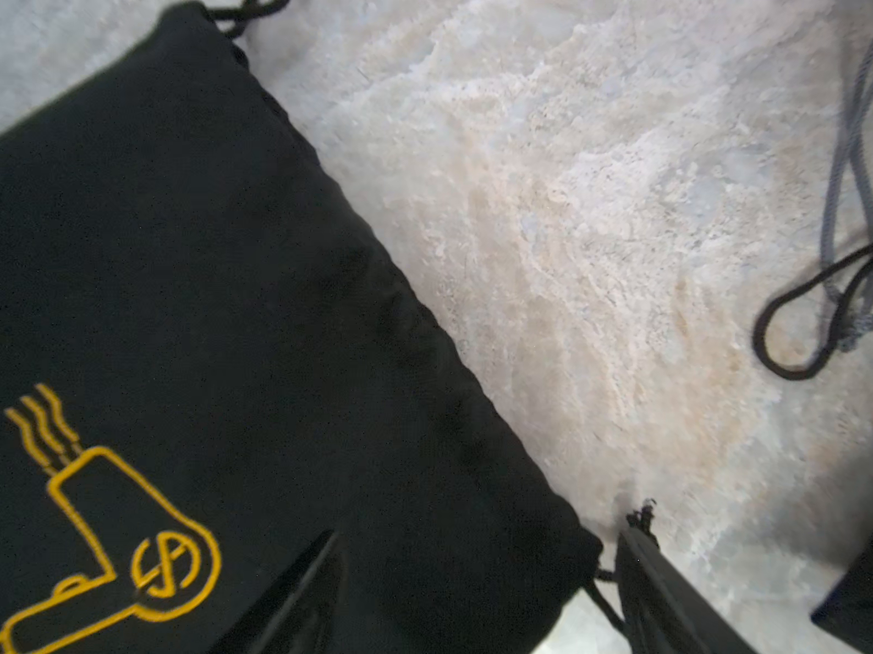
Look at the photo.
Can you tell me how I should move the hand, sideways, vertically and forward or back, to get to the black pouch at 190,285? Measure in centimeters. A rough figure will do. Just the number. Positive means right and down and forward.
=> -9, -5, 5
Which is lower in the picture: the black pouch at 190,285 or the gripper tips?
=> the gripper tips
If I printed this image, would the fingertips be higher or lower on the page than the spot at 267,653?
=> higher
